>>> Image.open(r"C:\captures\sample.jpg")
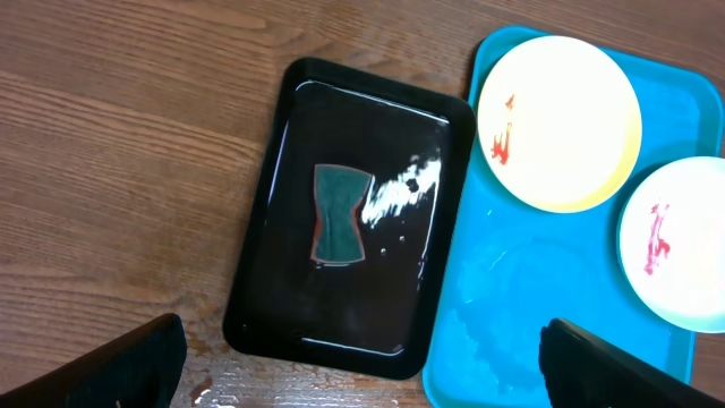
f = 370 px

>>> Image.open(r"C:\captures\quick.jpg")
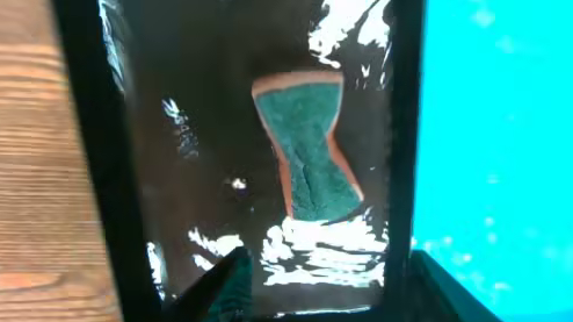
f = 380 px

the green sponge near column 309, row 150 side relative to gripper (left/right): left
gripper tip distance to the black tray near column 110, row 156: 19.9 centimeters
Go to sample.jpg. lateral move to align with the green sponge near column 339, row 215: left: 2.5 centimeters
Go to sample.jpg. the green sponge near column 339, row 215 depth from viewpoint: 36.9 centimeters
